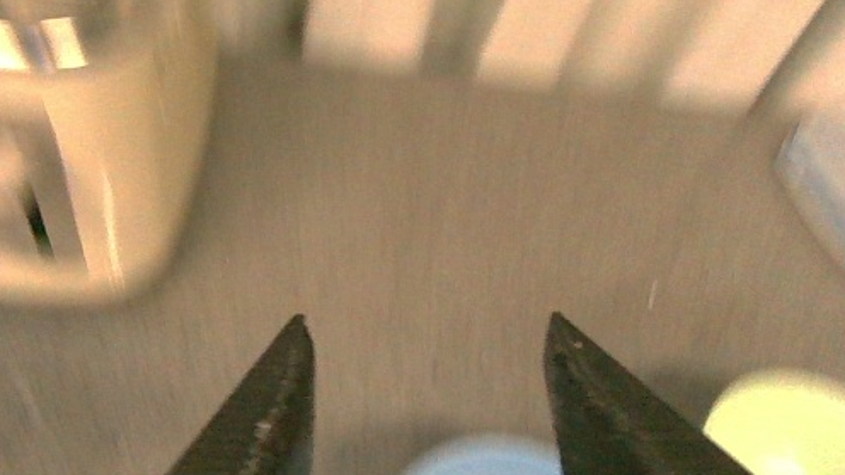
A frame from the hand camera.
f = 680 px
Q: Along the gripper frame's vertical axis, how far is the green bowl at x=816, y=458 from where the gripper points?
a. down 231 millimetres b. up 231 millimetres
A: a
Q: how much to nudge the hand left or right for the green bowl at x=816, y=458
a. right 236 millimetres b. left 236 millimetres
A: a
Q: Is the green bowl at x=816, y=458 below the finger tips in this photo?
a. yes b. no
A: a
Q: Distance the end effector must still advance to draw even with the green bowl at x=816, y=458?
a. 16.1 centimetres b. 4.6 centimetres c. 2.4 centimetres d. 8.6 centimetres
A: a
